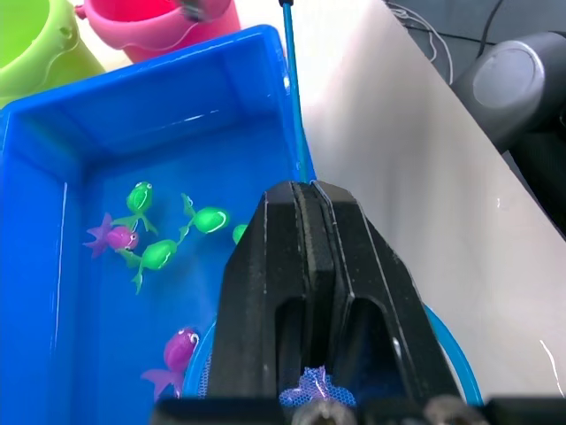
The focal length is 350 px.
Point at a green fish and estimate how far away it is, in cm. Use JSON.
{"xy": [138, 201], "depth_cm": 25.1}
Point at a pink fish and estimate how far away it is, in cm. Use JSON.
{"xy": [118, 238], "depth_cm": 24.6}
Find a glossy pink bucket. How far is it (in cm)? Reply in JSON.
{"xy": [146, 28], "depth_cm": 24.3}
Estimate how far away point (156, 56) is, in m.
0.25
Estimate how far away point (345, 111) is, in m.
0.31
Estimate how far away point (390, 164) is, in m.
0.28
